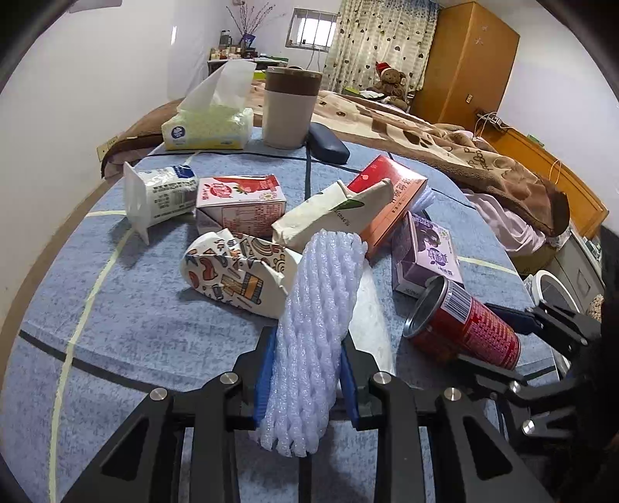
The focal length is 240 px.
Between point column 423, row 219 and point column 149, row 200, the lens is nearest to point column 149, row 200.
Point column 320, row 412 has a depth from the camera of 8.3 cm.
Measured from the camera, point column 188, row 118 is 25.9 cm away.
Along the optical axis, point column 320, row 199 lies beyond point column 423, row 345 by 4.4 cm.
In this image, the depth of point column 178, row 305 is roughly 13.9 cm.
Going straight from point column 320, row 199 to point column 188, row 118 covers 25.8 cm.
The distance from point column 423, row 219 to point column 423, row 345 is 11.4 cm.
